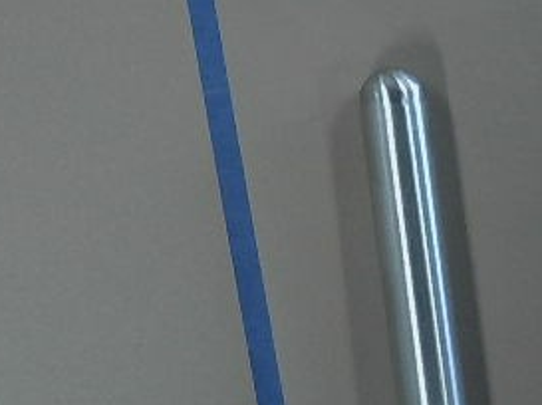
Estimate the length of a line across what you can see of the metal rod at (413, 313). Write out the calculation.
Physical size ≈ 2.2 cm
Opposite edges: (389, 317), (450, 309)
Size in the image = √((450 - 389)² + (317 - 309)²) = 62 px
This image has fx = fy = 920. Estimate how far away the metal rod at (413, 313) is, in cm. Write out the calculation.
Distance = focal length · physical size / size in the image = 920 · 2.2 / 62 = 32.6 cm
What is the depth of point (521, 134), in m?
0.351
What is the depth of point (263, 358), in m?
0.343
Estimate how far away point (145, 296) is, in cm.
33.9
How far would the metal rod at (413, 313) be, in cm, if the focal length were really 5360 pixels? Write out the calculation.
Distance = focal length · physical size / size in the image = 5360 · 2.2 / 62 = 190.2 cm
